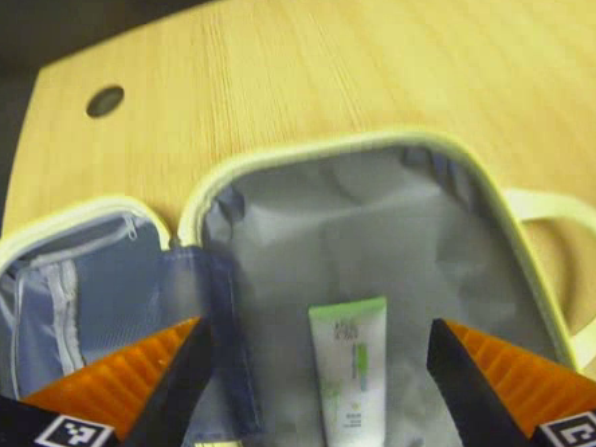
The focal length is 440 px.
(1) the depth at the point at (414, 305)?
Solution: approximately 30.8 cm
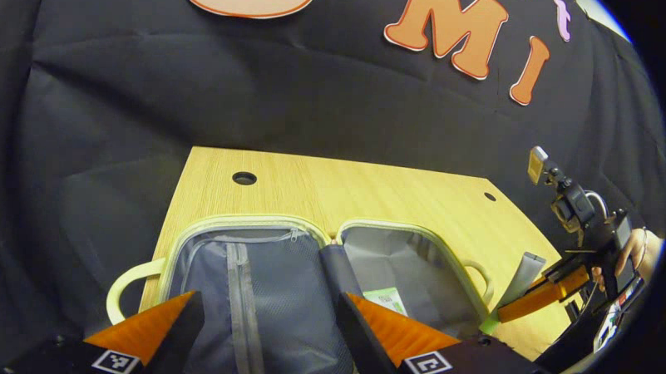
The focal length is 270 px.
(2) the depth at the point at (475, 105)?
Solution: approximately 71.1 cm
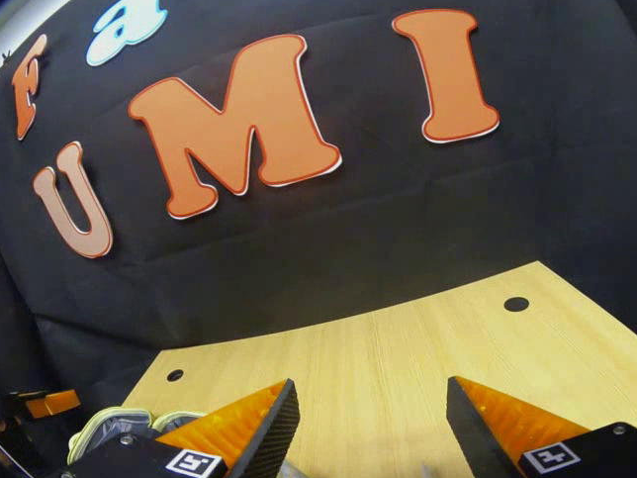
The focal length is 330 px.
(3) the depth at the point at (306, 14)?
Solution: approximately 41.6 cm
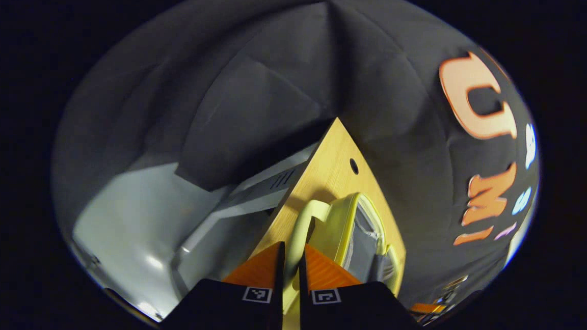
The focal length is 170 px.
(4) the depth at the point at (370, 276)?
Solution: approximately 24.1 cm
